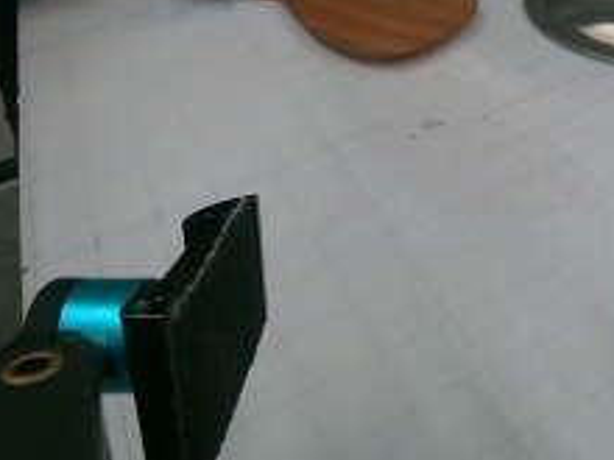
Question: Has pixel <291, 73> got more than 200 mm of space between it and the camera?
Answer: yes

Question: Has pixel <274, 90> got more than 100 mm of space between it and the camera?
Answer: yes

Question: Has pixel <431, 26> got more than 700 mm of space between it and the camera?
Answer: no

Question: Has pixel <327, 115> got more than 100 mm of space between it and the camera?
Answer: yes

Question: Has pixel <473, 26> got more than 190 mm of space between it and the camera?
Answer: yes

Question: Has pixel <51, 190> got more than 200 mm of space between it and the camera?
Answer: yes

